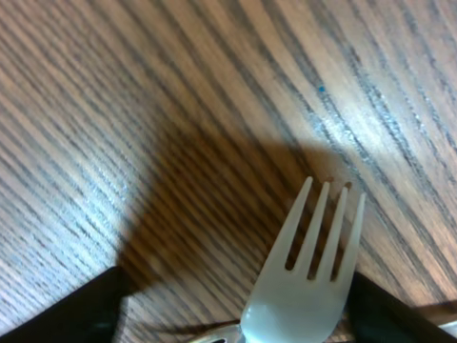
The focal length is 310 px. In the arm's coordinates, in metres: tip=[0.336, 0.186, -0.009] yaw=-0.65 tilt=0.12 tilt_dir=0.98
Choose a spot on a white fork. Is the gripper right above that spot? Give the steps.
White fork: pixel (293, 311)
Where the gripper would land: (233, 282)
Gap right in the picture ≈ 0.018 m
Gap up in the picture ≈ -0.005 m
Picture right, in the arm's axes = (cos(yaw), sin(yaw)) = (cos(-0.65), sin(-0.65)) = (0.796, -0.605)
Picture up, in the arm's axes = (-sin(yaw), cos(yaw)) = (0.605, 0.796)
Move = gap right · picture right + gap up · picture up = 0.018 · (0.796, -0.605) + (-0.005) · (0.605, 0.796) = (0.011, -0.015) m
New position = tip + move = (0.336, 0.186) + (0.011, -0.015) = (0.347, 0.171) m
Distance to move = √(0.011² + (-0.015)²) = 0.019 m
Lined up (within 0.02 m)? 0.019 < 0.02, so yes
